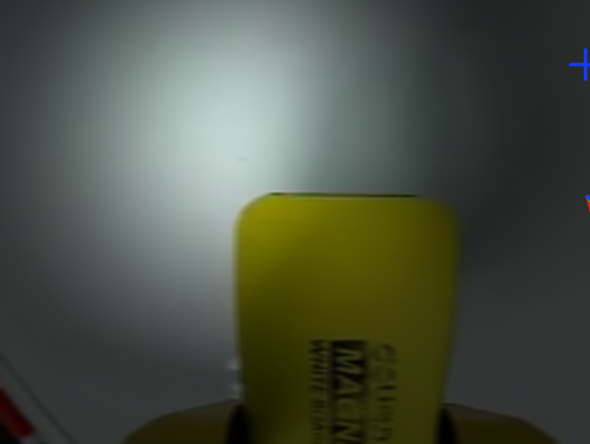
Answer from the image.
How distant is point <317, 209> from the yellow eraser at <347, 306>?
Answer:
0.020 metres
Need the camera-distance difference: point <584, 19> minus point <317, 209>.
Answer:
0.058 metres
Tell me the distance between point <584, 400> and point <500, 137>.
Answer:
0.122 metres
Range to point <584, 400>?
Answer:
0.172 metres
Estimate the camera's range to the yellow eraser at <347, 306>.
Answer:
0.094 metres
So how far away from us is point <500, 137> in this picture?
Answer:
0.166 metres
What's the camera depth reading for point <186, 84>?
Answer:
0.181 metres
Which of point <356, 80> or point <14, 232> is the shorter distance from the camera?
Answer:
point <356, 80>
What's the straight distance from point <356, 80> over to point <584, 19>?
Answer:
0.099 metres
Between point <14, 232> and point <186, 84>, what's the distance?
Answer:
0.111 metres
